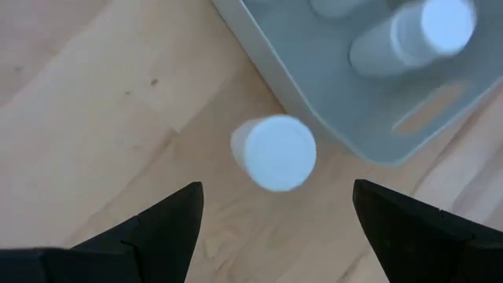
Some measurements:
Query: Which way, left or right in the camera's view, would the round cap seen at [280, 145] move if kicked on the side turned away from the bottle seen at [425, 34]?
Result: right
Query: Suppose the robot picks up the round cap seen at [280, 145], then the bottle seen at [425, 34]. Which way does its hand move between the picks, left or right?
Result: right
